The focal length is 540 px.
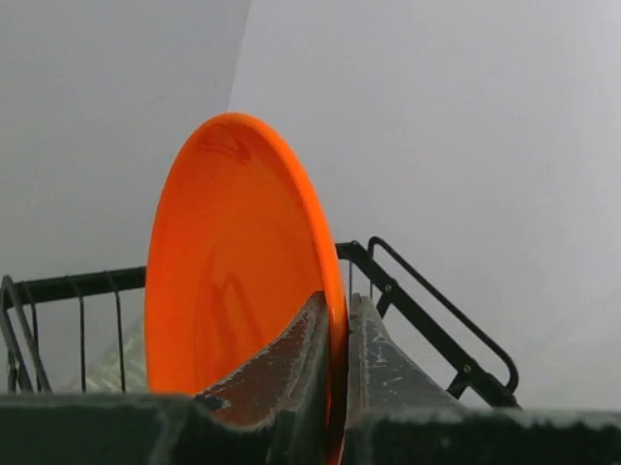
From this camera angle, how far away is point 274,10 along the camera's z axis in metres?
0.583

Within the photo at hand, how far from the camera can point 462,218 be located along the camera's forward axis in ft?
1.980

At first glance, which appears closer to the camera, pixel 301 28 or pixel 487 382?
pixel 487 382

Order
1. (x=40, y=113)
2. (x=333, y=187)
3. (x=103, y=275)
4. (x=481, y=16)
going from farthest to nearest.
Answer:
(x=333, y=187) > (x=481, y=16) > (x=40, y=113) > (x=103, y=275)

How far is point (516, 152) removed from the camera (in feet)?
1.813

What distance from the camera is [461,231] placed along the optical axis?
60.9cm

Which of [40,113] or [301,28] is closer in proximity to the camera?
[40,113]

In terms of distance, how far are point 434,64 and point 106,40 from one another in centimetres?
30.7

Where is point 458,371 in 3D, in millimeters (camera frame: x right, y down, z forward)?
(109, 102, 386)

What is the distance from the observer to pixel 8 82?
35.9 cm

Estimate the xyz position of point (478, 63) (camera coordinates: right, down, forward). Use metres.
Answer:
(0.170, -0.170, 0.532)

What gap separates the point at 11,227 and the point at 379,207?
370mm

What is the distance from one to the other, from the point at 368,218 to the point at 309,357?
1.816 ft

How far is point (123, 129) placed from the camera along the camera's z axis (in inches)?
19.29

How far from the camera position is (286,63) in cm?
60.1

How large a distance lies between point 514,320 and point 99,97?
0.500 m

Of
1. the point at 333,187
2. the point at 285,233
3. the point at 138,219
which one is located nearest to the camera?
the point at 285,233

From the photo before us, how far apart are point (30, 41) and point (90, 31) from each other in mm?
54

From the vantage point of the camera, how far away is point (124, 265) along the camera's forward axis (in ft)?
1.911

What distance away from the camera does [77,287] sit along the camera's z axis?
34.6 centimetres

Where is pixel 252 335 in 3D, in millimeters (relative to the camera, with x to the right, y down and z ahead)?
(-21, 38, 203)

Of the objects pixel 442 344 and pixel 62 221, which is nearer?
pixel 442 344

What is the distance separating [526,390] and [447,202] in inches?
10.80
